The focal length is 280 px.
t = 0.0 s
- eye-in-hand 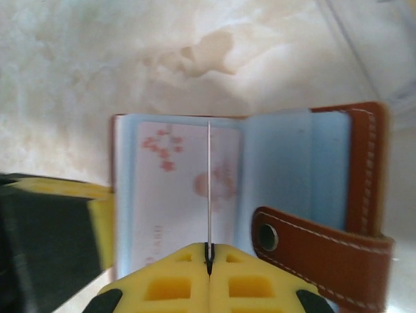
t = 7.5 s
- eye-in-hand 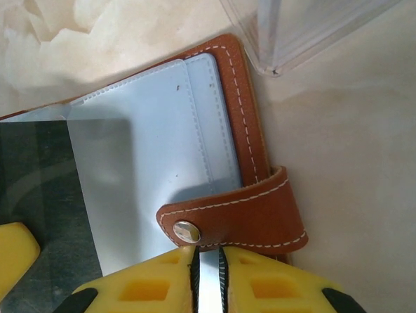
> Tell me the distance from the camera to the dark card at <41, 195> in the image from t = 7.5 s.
12.2 centimeters.
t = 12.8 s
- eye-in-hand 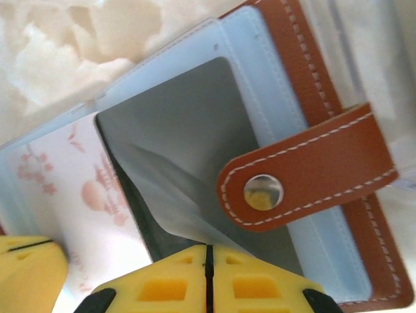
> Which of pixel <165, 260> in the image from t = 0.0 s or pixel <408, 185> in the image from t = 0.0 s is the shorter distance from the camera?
Pixel <165, 260> in the image from t = 0.0 s.
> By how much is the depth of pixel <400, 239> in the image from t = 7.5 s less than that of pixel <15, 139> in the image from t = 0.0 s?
26.4 centimeters.
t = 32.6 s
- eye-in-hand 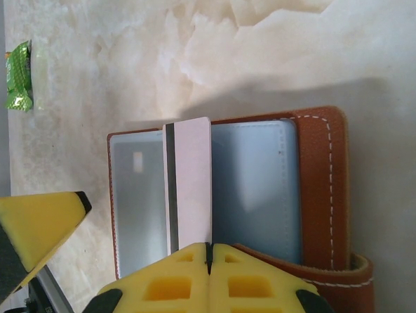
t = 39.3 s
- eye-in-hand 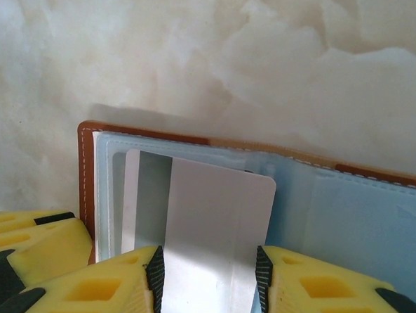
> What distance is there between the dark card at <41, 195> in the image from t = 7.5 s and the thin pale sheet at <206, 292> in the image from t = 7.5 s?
8.4 centimeters.
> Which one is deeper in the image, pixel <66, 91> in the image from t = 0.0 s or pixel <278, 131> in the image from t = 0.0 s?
Pixel <66, 91> in the image from t = 0.0 s.
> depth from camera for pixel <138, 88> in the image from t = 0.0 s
20.7 centimeters.
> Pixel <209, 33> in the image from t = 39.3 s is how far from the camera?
9.6 centimeters.
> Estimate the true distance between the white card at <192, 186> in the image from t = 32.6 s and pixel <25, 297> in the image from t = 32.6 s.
41.8 centimeters.
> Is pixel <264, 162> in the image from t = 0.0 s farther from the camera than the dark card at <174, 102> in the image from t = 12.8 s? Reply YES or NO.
YES.
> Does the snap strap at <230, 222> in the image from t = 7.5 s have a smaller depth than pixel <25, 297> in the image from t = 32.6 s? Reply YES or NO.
YES.
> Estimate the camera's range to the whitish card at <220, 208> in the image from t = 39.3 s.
9.5 centimeters.
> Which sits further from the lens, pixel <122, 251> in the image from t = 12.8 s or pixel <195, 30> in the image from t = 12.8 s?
Pixel <122, 251> in the image from t = 12.8 s.
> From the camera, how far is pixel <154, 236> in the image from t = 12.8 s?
10.3 centimeters.
